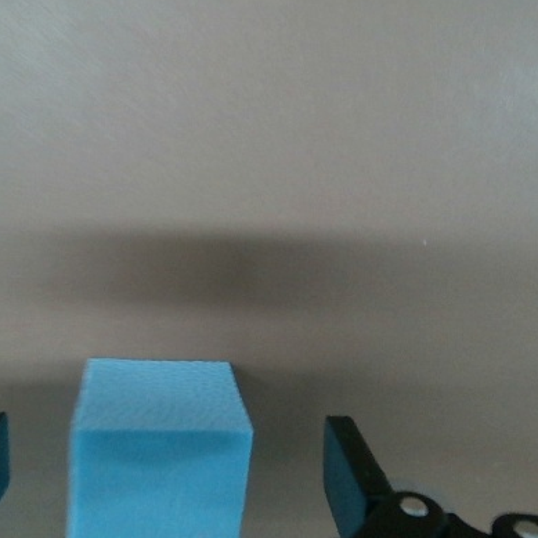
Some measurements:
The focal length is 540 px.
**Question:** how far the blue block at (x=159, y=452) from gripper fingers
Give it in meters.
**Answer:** approximately 0.009 m

